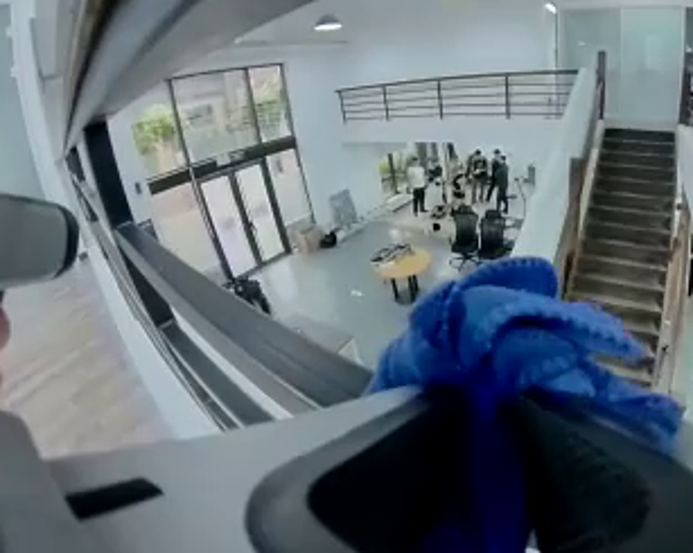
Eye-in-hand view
Camera-to-spot at pixel (398,294) range? around 6.40 m
Camera-to-spot at pixel (278,183) range? around 8.62 m
Camera-to-spot at pixel (515,23) range? around 4.64 m
Camera-to-spot at pixel (371,181) range? around 10.19 m
Camera-to-spot at pixel (240,165) range? around 7.92 m
Camera-to-spot at pixel (502,25) range? around 4.85 m
